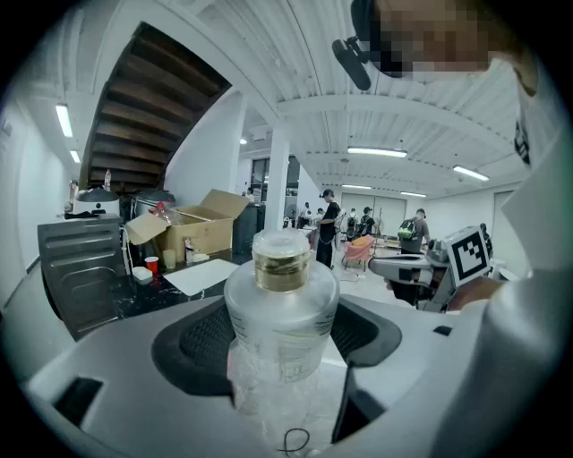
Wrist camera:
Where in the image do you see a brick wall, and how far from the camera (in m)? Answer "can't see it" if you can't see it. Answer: can't see it
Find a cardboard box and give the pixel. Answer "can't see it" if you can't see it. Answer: (193, 232)
